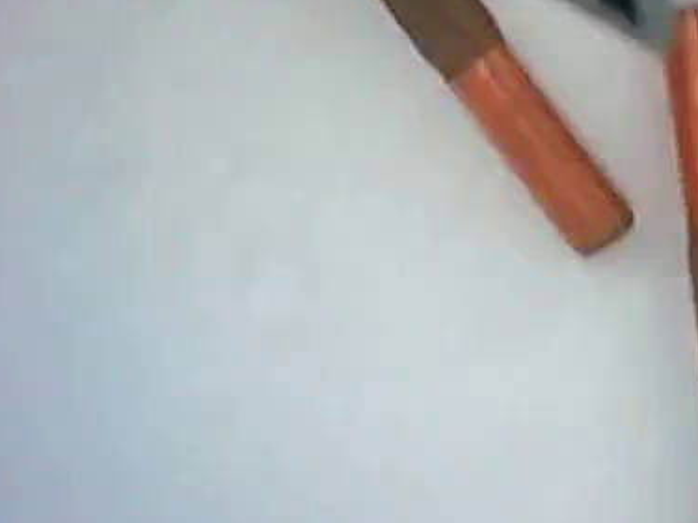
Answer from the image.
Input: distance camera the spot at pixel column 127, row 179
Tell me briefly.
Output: The spot at pixel column 127, row 179 sits 229 mm from the camera.
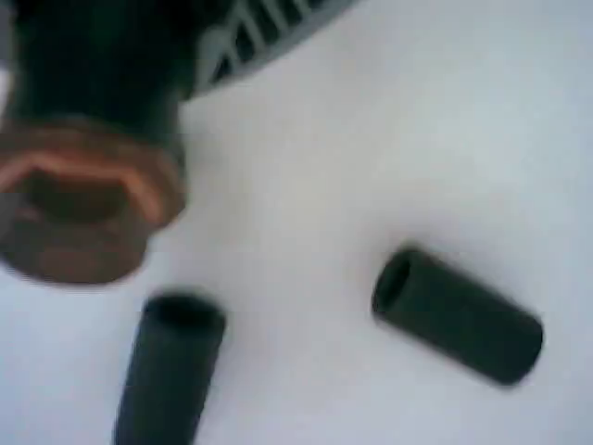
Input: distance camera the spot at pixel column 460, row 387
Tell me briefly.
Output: The spot at pixel column 460, row 387 sits 176 mm from the camera.
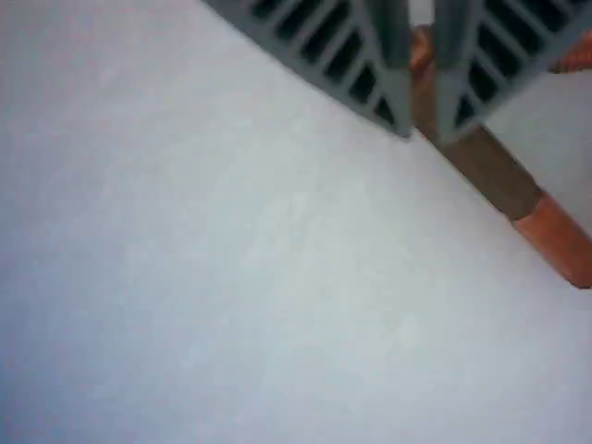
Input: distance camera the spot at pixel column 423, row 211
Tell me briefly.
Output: The spot at pixel column 423, row 211 sits 175 mm from the camera.
